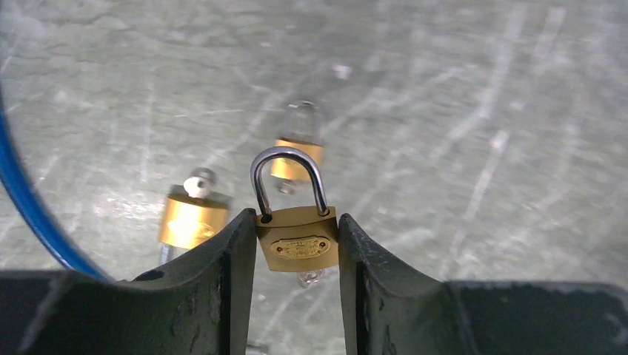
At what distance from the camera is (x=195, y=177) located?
0.853 ft

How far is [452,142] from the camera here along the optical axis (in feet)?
0.995

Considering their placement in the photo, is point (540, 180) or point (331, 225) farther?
point (540, 180)

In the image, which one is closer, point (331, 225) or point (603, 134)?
point (331, 225)

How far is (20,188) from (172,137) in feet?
0.365

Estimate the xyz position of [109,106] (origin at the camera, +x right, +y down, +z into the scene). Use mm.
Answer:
(-148, -53, 230)

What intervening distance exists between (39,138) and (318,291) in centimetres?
26.6

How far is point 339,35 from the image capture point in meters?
0.250

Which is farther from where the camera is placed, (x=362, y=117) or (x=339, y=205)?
(x=339, y=205)

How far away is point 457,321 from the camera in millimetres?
33

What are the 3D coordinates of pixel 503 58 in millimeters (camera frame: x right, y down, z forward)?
(172, -110, 287)

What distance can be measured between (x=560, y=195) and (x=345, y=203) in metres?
0.255

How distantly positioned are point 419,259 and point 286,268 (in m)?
0.227

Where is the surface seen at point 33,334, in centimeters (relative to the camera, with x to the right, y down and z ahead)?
(-2.7, 1.5, 3.1)

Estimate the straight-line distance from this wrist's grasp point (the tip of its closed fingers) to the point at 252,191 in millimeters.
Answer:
134

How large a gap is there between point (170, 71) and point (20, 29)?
0.092 meters

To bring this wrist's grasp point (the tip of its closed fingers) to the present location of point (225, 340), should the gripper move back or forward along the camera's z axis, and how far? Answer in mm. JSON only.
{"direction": "back", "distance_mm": 67}

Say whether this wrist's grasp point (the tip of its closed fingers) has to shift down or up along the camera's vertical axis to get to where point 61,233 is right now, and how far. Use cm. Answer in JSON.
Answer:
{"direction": "down", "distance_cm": 2.5}

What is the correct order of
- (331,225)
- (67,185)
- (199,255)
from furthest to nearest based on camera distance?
(67,185) > (331,225) > (199,255)

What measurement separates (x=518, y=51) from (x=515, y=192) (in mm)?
144

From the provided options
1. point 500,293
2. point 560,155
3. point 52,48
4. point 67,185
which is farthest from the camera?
point 560,155

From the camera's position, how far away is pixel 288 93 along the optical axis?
0.256m

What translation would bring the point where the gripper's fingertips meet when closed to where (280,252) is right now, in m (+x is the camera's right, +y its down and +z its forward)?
(-0.009, 0.017, 0.000)

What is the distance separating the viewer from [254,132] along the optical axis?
259mm

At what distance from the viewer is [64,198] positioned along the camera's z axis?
243mm

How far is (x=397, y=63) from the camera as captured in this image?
268 millimetres

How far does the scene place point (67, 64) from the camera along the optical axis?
217mm
